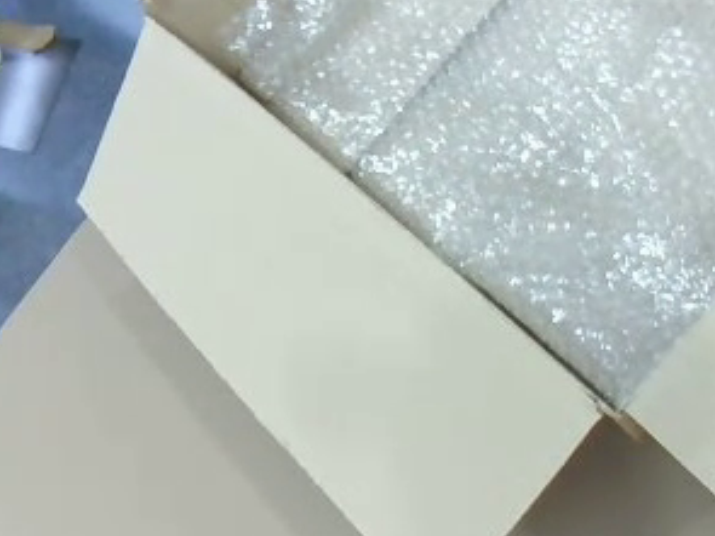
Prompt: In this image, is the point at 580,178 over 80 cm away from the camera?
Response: No.

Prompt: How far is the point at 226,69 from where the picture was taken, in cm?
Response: 55.4 cm.

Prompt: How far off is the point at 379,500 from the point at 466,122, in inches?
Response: 8.6 in.

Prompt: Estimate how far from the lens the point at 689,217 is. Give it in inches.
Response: 16.6 in.

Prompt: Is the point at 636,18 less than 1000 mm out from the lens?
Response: Yes.

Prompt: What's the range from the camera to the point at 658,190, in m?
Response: 0.432 m.

